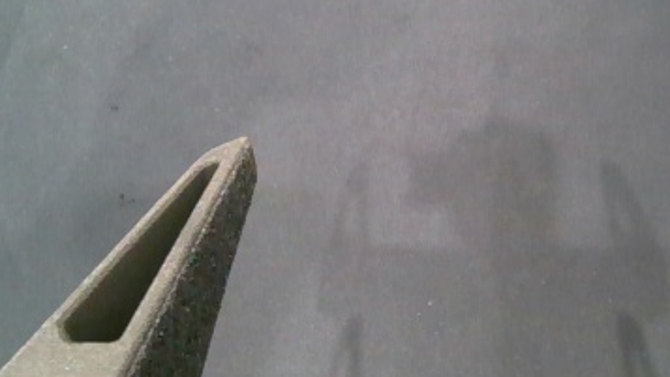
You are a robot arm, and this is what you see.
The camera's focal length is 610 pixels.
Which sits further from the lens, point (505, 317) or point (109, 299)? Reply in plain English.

That would be point (505, 317).

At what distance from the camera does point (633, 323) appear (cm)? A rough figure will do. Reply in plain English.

I'd estimate 21 centimetres.

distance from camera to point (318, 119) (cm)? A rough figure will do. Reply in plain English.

The camera is 27 centimetres from point (318, 119).

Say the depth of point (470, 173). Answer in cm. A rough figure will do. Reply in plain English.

Point (470, 173) sits about 24 centimetres away.

